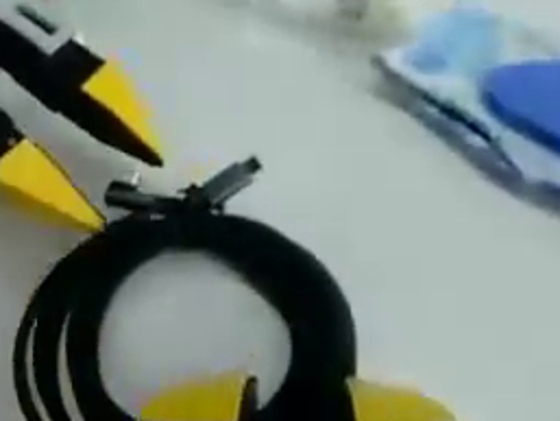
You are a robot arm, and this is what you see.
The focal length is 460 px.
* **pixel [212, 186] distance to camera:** 17.4 centimeters
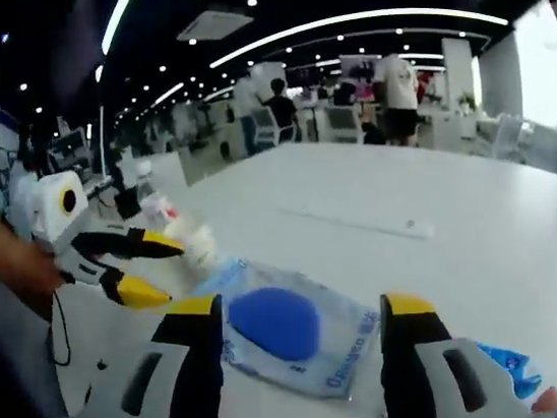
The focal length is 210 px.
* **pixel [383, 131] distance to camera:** 219.8 centimeters
